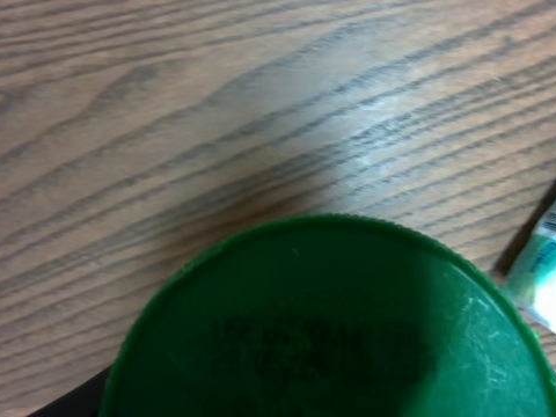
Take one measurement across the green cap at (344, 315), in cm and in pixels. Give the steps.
Actual span: about 5.9 cm
Endpoints: (140, 315), (519, 315)
Span in pixels = 519 - 140 = 379 px
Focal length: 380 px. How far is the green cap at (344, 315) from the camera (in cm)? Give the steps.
Distance from the camera = focal length * actual span / span in pixels = 380 * 5.9 / 379 = 5.9 cm
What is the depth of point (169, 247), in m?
0.15
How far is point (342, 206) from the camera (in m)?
0.15
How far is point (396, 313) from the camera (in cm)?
5.8
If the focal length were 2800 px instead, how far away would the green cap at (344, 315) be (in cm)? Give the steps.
Distance from the camera = focal length * actual span / span in pixels = 2800 * 5.9 / 379 = 43.6 cm
